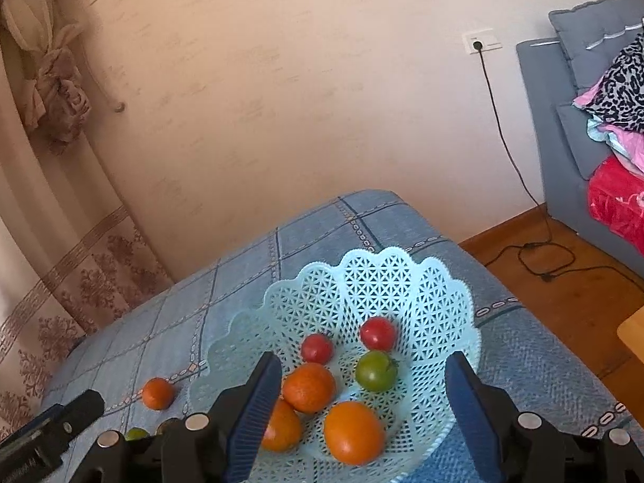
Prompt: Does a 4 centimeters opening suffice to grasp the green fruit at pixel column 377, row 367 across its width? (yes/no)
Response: Yes

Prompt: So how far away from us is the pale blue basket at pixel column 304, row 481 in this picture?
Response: 17 centimeters

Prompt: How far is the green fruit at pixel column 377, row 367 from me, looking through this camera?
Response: 21 centimeters

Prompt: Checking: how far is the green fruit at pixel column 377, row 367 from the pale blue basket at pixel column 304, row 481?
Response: 9 centimeters

